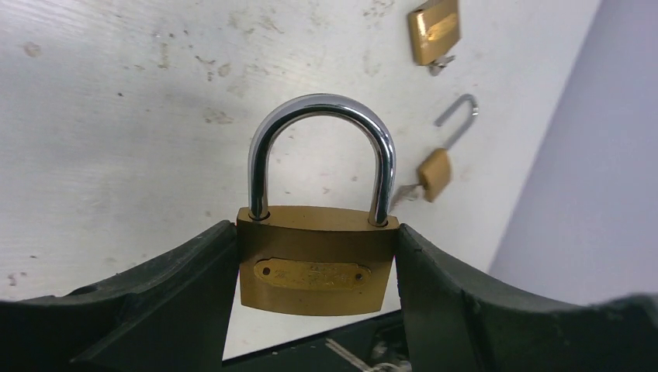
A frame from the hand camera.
Reading the image line by line, starting at the top like a page of text, which of the steel shackle near column 313, row 105 or the brass padlock near column 316, row 249 comes later? Answer in JSON. Answer: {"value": "the brass padlock"}
If y coordinates were measured upward from the bottom edge of the photo, which of the steel shackle near column 313, row 105 or the brass padlock near column 316, row 249 would have the larger y? Answer in JSON. Answer: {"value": "the steel shackle"}
